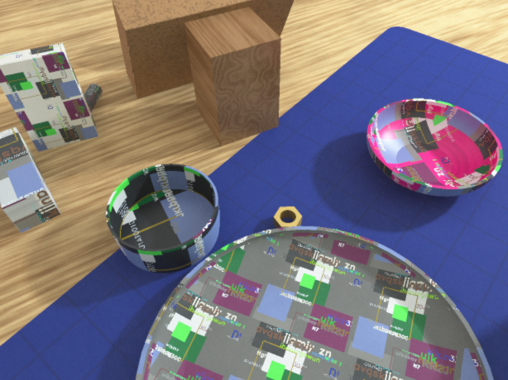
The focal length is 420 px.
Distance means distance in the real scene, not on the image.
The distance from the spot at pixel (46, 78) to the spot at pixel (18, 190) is 3.8 in.
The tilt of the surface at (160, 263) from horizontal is 87 deg.
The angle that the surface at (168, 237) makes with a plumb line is 90 deg.
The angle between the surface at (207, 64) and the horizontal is 90 deg.
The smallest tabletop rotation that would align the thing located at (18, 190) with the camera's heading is 33 deg.
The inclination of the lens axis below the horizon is 50 deg.
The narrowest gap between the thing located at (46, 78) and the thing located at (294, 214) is 7.7 in.
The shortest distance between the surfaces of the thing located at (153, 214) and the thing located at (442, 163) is 5.2 in.
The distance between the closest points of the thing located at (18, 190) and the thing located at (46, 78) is 0.2 in.
